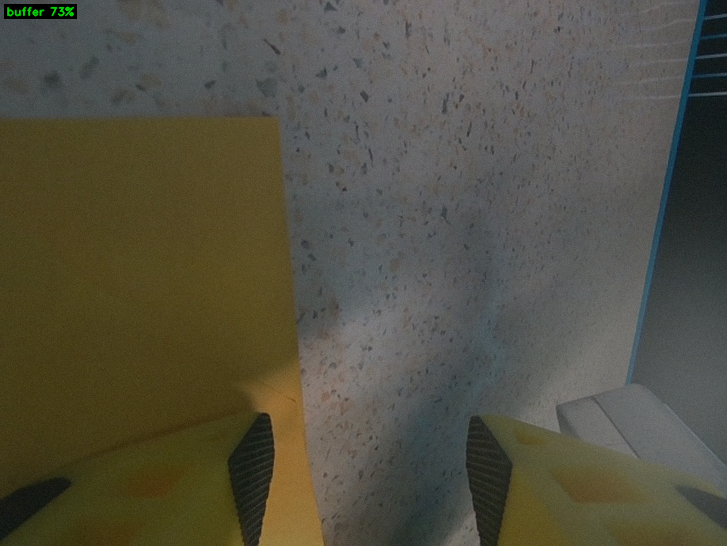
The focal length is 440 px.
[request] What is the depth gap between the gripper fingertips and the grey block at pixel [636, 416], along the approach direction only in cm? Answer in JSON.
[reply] {"value_cm": 1.3}
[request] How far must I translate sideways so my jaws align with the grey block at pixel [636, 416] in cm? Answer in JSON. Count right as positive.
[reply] {"right_cm": 6.5}
